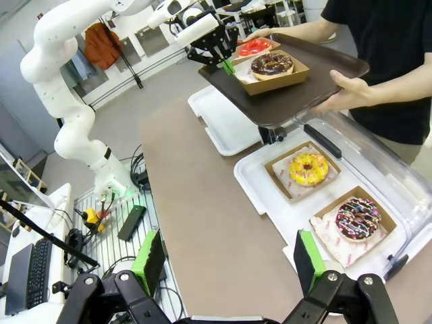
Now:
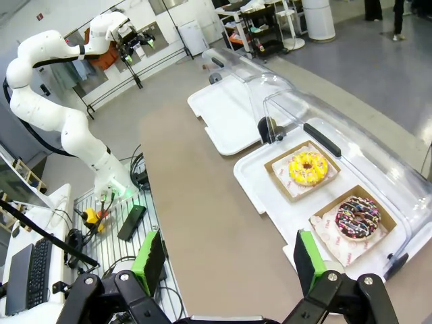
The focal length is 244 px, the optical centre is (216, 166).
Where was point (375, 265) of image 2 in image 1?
[375, 266]
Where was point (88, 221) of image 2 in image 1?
[88, 221]
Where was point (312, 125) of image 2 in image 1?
[313, 126]
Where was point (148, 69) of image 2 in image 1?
[149, 69]
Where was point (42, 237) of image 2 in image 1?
[42, 237]
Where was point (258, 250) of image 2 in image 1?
[258, 251]
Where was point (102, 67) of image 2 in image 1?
[102, 66]
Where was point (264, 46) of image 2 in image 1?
hidden
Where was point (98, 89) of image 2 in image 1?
[98, 89]
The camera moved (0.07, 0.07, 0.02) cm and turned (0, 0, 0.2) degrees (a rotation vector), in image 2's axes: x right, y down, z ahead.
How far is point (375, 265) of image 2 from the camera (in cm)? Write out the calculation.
In image 1: (375, 266)
Lens distortion: too large to triangulate
Depth by eye ≈ 35.4 cm
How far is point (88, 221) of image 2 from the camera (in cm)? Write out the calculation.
In image 1: (88, 221)
Lens distortion: too large to triangulate
Depth by eye ≈ 87.7 cm
